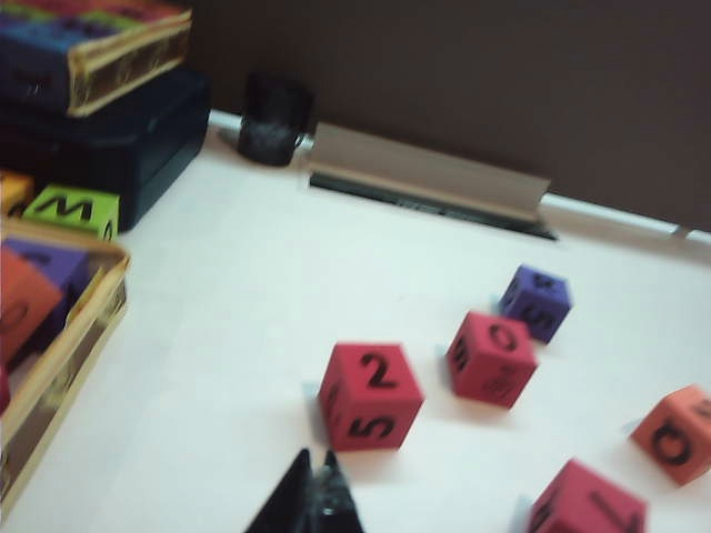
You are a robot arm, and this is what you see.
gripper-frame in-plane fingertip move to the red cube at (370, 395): 0.01 m to the right, 0.14 m down
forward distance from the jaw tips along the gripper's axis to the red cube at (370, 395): 0.17 m
